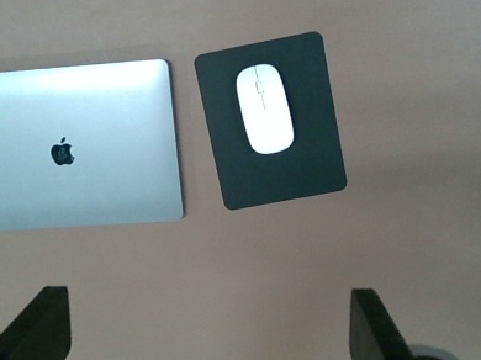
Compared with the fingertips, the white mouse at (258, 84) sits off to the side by 3.3 centimetres to the right.
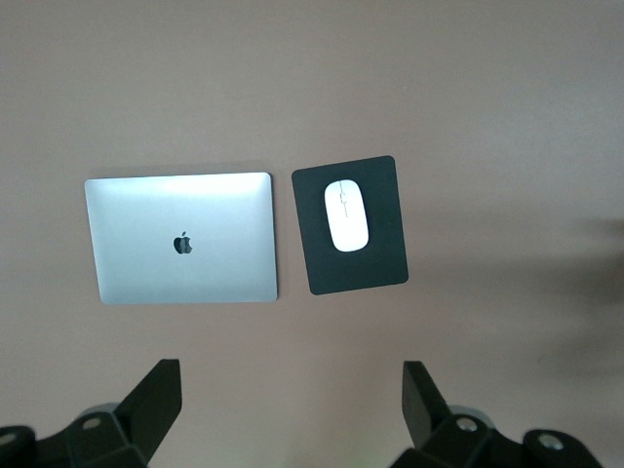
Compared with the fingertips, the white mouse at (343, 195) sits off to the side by 5.4 centimetres to the right.
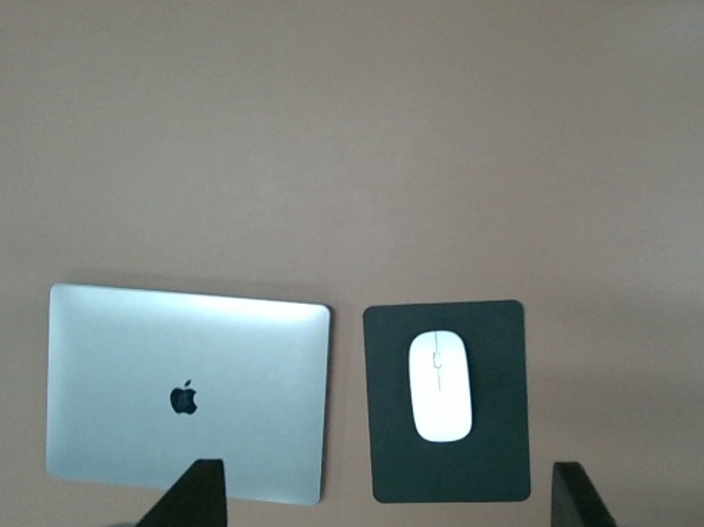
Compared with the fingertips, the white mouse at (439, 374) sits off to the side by 2.6 centimetres to the right.
